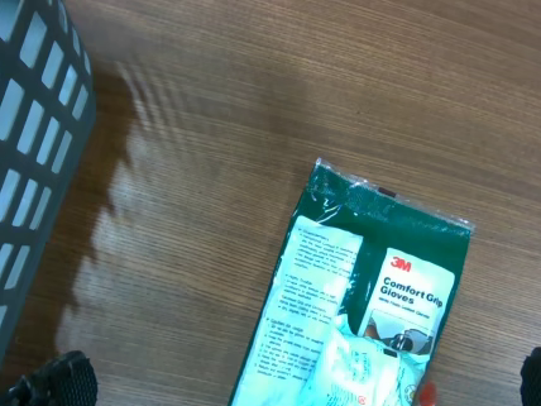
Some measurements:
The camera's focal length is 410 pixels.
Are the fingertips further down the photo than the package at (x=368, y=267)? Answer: yes
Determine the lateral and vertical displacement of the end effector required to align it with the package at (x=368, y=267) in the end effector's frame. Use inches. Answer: 2in right, then 3in down
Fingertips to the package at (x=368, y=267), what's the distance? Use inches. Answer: around 8in
